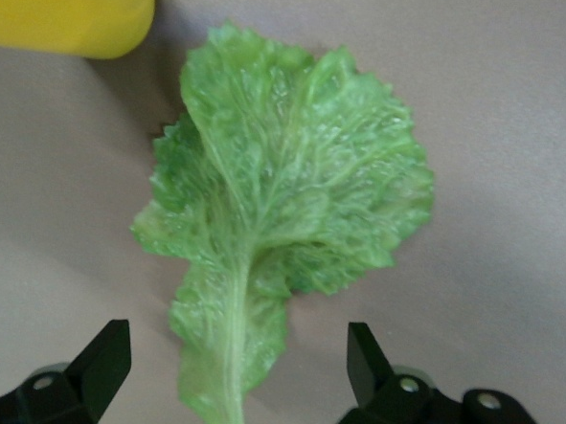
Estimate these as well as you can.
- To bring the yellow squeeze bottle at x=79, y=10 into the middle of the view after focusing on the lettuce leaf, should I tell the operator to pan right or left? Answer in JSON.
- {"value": "left"}
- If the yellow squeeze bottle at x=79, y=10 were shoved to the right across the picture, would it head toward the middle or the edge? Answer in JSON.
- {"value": "the middle"}
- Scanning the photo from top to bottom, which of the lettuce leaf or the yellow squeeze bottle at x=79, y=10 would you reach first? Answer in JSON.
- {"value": "the yellow squeeze bottle"}
